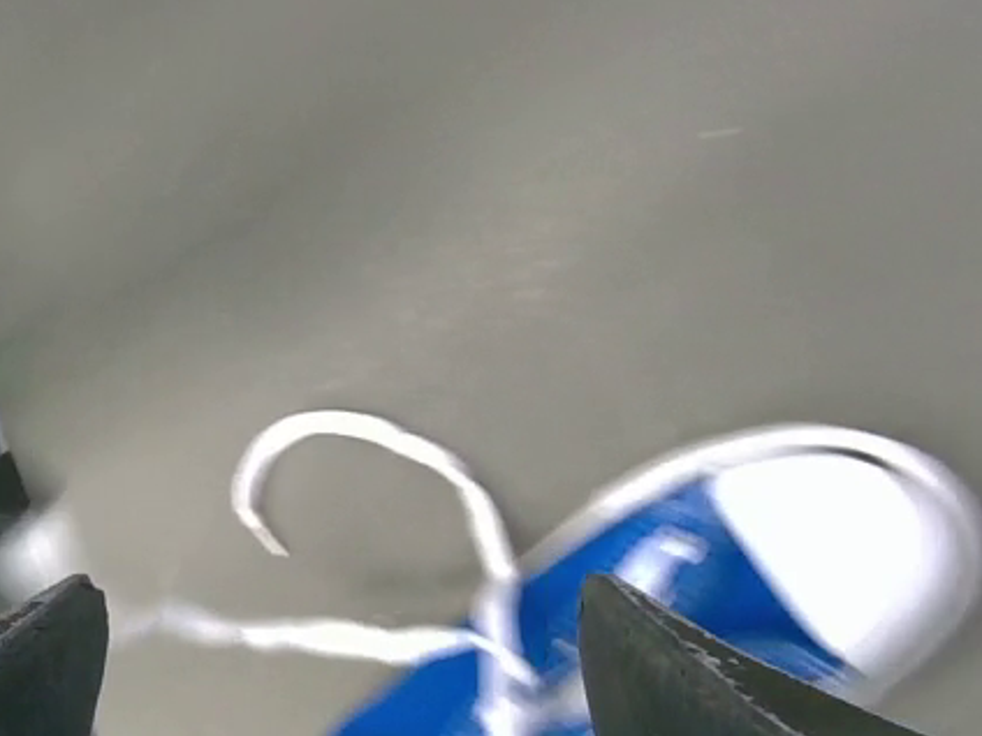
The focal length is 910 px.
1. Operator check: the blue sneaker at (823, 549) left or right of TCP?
Right.
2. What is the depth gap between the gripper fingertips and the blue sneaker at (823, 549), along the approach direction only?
Roughly 7.5 cm.
